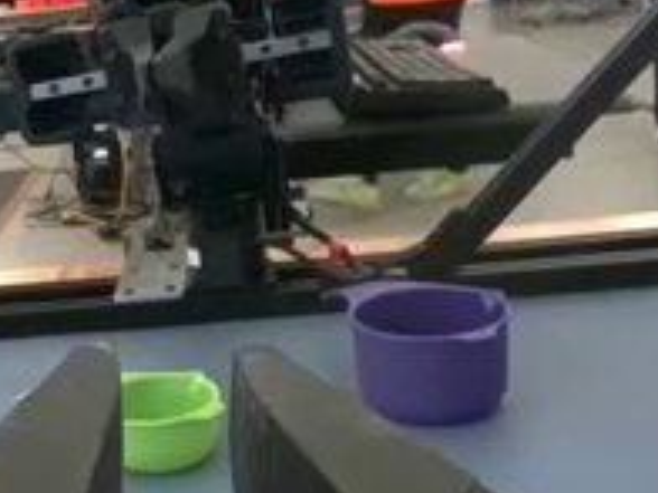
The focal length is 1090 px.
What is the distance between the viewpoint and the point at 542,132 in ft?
2.54

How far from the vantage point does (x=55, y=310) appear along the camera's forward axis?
77.2 cm

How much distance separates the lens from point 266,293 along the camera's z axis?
0.78m

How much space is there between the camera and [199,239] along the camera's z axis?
785mm

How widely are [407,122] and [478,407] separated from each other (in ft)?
1.91

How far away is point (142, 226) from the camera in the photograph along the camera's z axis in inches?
34.09

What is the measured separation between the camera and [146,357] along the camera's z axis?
723 mm

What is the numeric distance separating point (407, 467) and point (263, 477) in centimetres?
1.6

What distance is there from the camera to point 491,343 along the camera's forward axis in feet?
1.92

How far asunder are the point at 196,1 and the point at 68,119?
0.10 meters

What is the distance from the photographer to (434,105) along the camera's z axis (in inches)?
44.61

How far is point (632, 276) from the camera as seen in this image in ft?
2.62

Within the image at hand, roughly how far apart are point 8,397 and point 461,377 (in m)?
0.27

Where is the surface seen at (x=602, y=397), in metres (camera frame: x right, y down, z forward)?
(0.140, 0.080, 0.630)

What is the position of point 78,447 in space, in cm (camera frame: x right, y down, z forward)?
(-1.8, 1.5, 7.8)

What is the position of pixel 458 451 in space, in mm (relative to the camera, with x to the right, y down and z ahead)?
(60, 101, 573)
